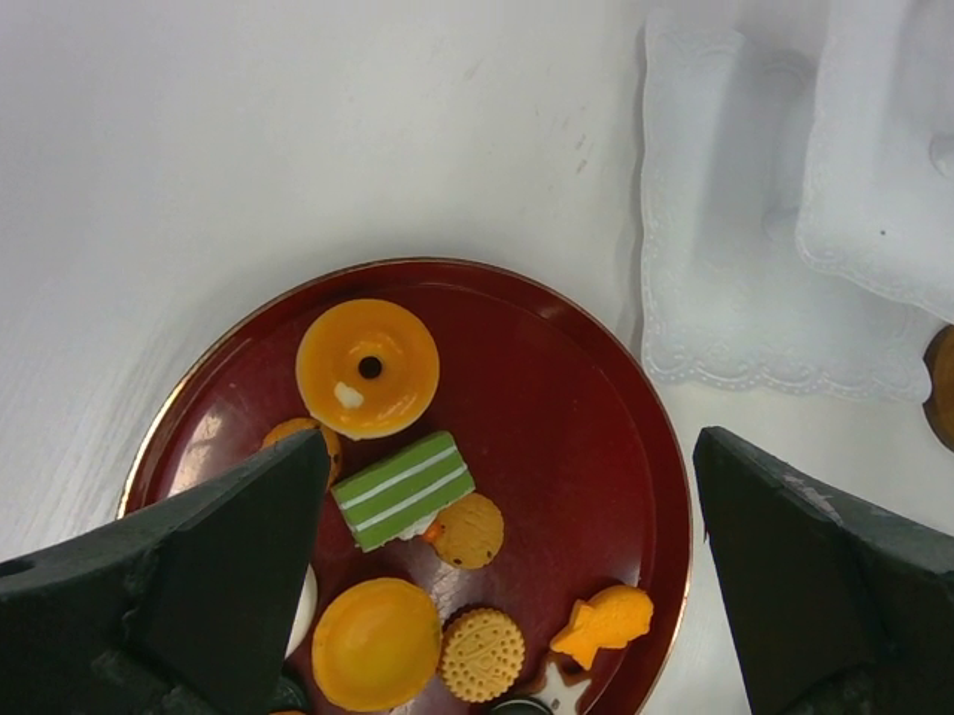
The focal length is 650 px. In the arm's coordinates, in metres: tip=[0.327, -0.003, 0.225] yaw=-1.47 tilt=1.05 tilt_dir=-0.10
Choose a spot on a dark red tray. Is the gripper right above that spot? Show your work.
Dark red tray: pixel (546, 402)
Spot straight below the gripper: (382, 445)
Gap right in the picture ≈ 0.096 m
Gap up in the picture ≈ 0.024 m
Picture right, in the arm's axes = (cos(yaw), sin(yaw)) = (cos(-1.47), sin(-1.47)) = (0.101, -0.995)
Picture up, in the arm's axes = (-sin(yaw), cos(yaw)) = (0.995, 0.101)
Move = gap right · picture right + gap up · picture up = 0.096 · (0.101, -0.995) + 0.024 · (0.995, 0.101) = (0.034, -0.093) m
New position = tip + move = (0.327, -0.003) + (0.034, -0.093) = (0.361, -0.096) m
Distance to move = √(0.034² + (-0.093)²) = 0.099 m
Lined up (within 0.02 m)? 0.099 ≥ 0.02, so no
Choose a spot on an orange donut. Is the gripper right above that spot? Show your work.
Orange donut: pixel (365, 350)
Spot straight below the gripper: (382, 445)
Gap right in the picture ≈ -0.013 m
Gap up in the picture ≈ 0.047 m
Picture right, in the arm's axes = (cos(yaw), sin(yaw)) = (cos(-1.47), sin(-1.47)) = (0.101, -0.995)
Picture up, in the arm's axes = (-sin(yaw), cos(yaw)) = (0.995, 0.101)
Move = gap right · picture right + gap up · picture up = -0.013 · (0.101, -0.995) + 0.047 · (0.995, 0.101) = (0.045, 0.018) m
New position = tip + move = (0.327, -0.003) + (0.045, 0.018) = (0.372, 0.015) m
Distance to move = √(0.045² + 0.018²) = 0.048 m
Lined up (within 0.02 m)? 0.048 ≥ 0.02, so no
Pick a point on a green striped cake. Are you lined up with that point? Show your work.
Green striped cake: pixel (391, 498)
Spot straight below the gripper: (382, 445)
Gap right in the picture ≈ 0.001 m
Gap up in the picture ≈ -0.026 m
Picture right, in the arm's axes = (cos(yaw), sin(yaw)) = (cos(-1.47), sin(-1.47)) = (0.101, -0.995)
Picture up, in the arm's axes = (-sin(yaw), cos(yaw)) = (0.995, 0.101)
Move = gap right · picture right + gap up · picture up = 0.001 · (0.101, -0.995) + (-0.026) · (0.995, 0.101) = (-0.026, -0.004) m
New position = tip + move = (0.327, -0.003) + (-0.026, -0.004) = (0.301, -0.007) m
Distance to move = √((-0.026)² + (-0.004)²) = 0.026 m
Lined up (within 0.02 m)? 0.026 ≥ 0.02, so no
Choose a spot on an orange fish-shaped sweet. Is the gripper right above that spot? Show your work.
Orange fish-shaped sweet: pixel (611, 618)
Spot straight below the gripper: (382, 445)
Gap right in the picture ≈ 0.131 m
Gap up in the picture ≈ -0.100 m
Picture right, in the arm's axes = (cos(yaw), sin(yaw)) = (cos(-1.47), sin(-1.47)) = (0.101, -0.995)
Picture up, in the arm's axes = (-sin(yaw), cos(yaw)) = (0.995, 0.101)
Move = gap right · picture right + gap up · picture up = 0.131 · (0.101, -0.995) + (-0.100) · (0.995, 0.101) = (-0.086, -0.140) m
New position = tip + move = (0.327, -0.003) + (-0.086, -0.140) = (0.241, -0.143) m
Distance to move = √((-0.086)² + (-0.140)²) = 0.164 m
Lined up (within 0.02 m)? 0.164 ≥ 0.02, so no
